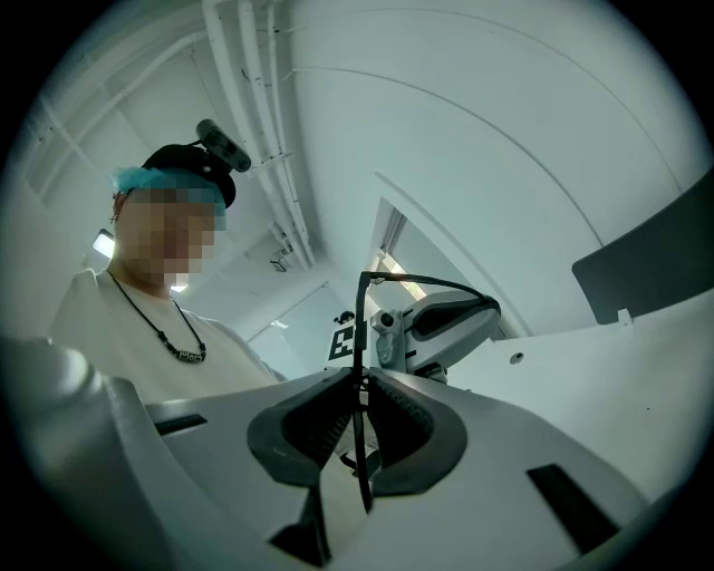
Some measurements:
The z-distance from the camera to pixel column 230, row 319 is 247.8 cm.
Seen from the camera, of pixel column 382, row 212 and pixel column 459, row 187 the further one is pixel column 382, row 212.
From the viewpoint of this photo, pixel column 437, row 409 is 5.6 cm away.
